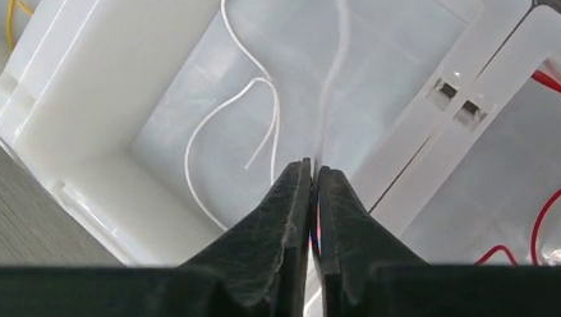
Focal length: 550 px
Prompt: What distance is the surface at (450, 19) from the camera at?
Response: 219 millimeters

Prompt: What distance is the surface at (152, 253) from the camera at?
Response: 234 millimeters

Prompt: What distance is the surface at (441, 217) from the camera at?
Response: 230 millimeters

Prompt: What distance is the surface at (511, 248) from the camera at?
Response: 222 millimeters

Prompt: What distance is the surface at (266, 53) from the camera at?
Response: 249 millimeters

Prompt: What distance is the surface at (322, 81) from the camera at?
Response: 242 millimeters

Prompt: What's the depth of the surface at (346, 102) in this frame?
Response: 239 millimeters

